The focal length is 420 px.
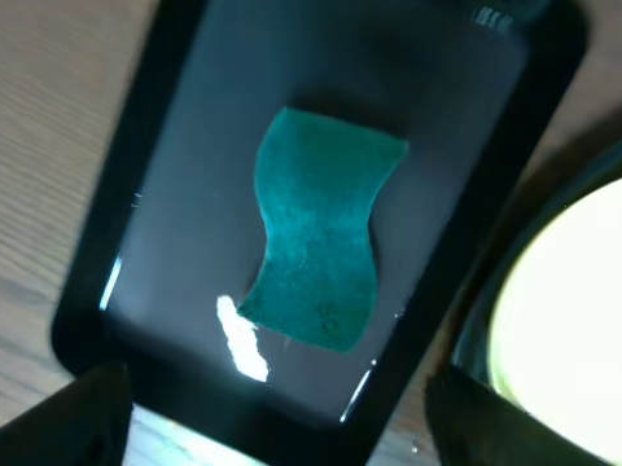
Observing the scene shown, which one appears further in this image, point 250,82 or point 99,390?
point 250,82

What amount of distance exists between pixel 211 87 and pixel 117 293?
0.139m

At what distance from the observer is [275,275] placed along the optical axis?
8.79 inches

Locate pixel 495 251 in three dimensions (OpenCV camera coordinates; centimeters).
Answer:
(10.3, 1.1, 24.4)

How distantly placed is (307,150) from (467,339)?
0.452 ft

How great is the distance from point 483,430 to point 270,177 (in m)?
0.161

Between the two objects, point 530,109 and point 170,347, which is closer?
point 530,109

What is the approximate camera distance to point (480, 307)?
0.235m

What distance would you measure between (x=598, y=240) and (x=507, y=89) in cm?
9.4

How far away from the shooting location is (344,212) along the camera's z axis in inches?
8.48

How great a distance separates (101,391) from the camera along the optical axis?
0.079m

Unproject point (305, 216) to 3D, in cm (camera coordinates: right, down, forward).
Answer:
(-0.3, -0.8, 21.6)

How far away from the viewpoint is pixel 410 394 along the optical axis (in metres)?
0.263

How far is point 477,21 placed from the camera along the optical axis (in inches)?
8.83

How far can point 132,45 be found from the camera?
23.2 centimetres

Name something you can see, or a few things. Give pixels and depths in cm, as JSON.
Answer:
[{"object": "sponge", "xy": [318, 246], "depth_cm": 21.8}]

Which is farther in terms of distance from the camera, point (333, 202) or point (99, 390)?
point (333, 202)

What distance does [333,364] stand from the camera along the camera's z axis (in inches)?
10.22
